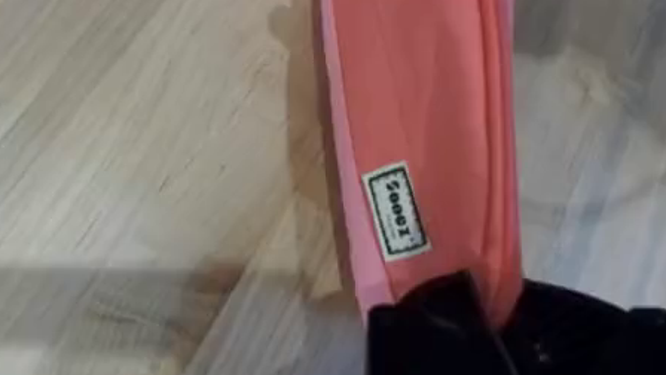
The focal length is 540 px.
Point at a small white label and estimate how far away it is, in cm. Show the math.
Location: (393, 213)
Edge pixels: (383, 166), (408, 257)
Size in pixels = √((408 - 383)² + (257 - 166)²) = 94 px
Physical size ≈ 3.4 cm
Depth = focal length × physical size / size in pixels = 540 × 3.4 / 94 = 19.5 cm
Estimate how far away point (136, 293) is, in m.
0.216
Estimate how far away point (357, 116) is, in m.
0.200
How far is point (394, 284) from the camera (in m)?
0.194
